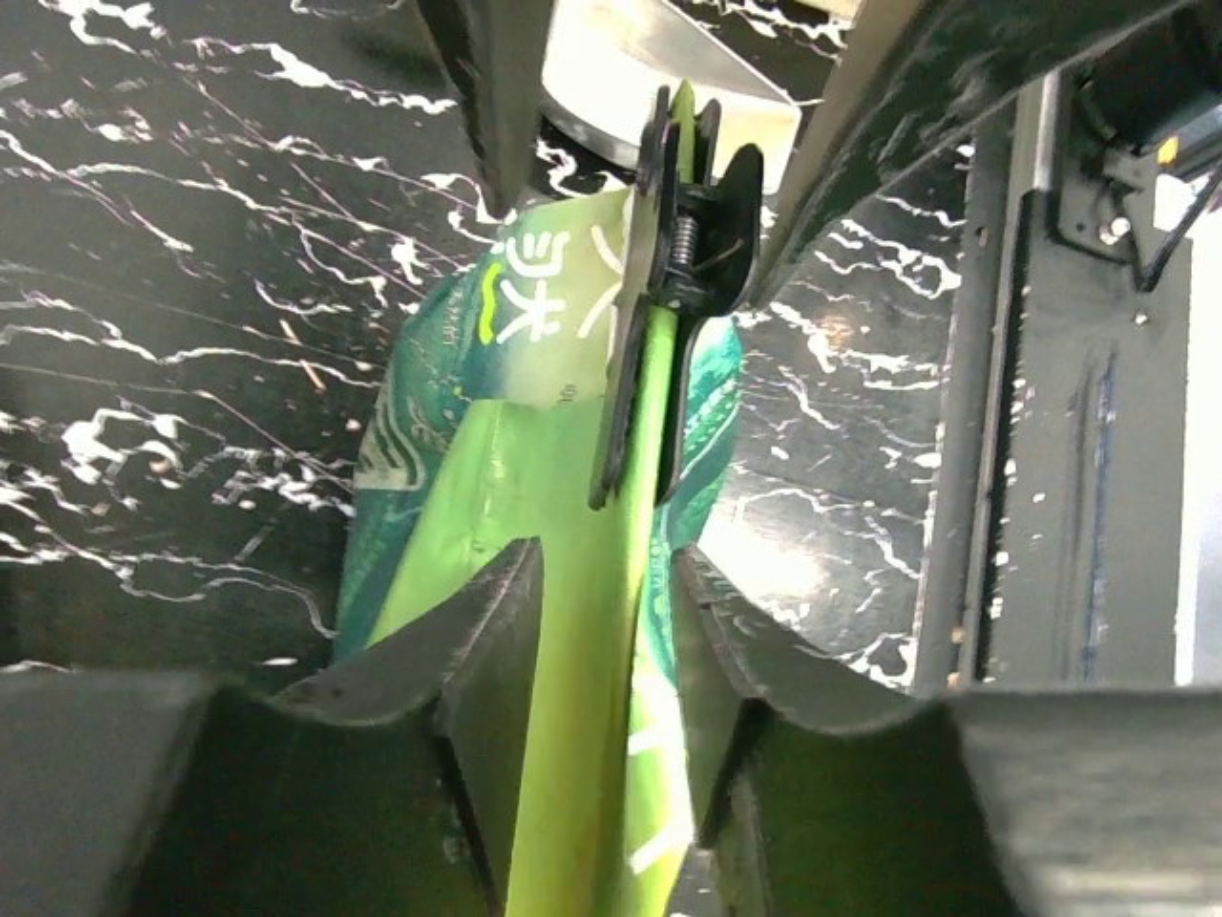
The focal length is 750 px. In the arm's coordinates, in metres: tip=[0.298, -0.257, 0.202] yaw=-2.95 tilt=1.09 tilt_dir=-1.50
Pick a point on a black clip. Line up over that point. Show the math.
Black clip: pixel (694, 234)
Spot straight below the gripper: (604, 562)
Gap right in the image ≈ 0.013 m
Gap up in the image ≈ 0.064 m
Image right, in the arm's axes = (cos(yaw), sin(yaw)) = (cos(-2.95), sin(-2.95)) = (-0.982, -0.190)
Image up, in the arm's axes = (-sin(yaw), cos(yaw)) = (0.190, -0.982)
Move = gap right × image right + gap up × image up = 0.013 × (-0.982, -0.190) + 0.064 × (0.190, -0.982) = (-0.001, -0.065) m
Target = tip + move = (0.298, -0.257) + (-0.001, -0.065) = (0.297, -0.322) m
Distance to move = √((-0.001)² + (-0.065)²) = 0.065 m
Already lined up (within 0.02 m)? 0.065 ≥ 0.02, so no
